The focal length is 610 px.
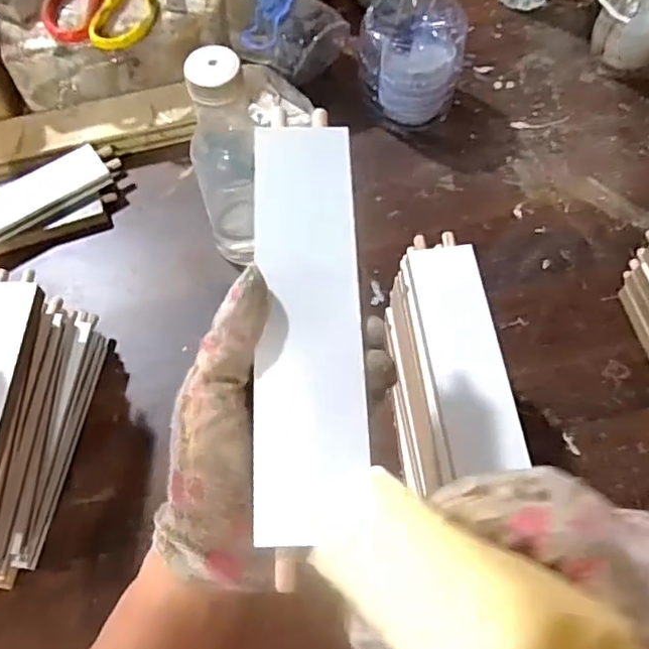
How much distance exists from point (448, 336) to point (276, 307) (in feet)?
0.57

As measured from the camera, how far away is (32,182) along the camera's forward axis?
0.60 meters

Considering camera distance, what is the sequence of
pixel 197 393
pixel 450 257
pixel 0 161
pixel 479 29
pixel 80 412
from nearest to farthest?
pixel 197 393 → pixel 450 257 → pixel 80 412 → pixel 0 161 → pixel 479 29

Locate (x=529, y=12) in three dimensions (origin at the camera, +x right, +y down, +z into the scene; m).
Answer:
(0.242, -0.369, 0.733)

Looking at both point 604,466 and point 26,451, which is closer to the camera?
point 26,451

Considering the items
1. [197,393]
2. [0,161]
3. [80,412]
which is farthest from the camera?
[0,161]

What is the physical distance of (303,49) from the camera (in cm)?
61.3

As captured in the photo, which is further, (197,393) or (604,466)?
(604,466)

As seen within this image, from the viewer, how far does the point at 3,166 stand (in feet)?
2.01

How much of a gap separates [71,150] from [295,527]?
52.6cm

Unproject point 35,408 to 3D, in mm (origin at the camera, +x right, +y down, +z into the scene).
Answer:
(-216, 63, 445)

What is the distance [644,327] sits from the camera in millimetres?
540

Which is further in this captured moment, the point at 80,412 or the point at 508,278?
the point at 508,278

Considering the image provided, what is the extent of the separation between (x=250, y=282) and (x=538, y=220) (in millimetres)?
437

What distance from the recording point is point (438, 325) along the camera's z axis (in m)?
0.41

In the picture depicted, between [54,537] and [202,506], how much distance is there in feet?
1.02

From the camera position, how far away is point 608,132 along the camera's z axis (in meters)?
0.65

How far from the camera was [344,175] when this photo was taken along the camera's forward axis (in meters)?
0.29

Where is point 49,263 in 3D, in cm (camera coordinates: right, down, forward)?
(-27.3, -6.0, 59.5)

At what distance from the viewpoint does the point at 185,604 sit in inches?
9.47

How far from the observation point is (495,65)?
69.6 centimetres

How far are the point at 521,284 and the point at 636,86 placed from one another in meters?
0.29

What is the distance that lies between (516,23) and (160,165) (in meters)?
0.45
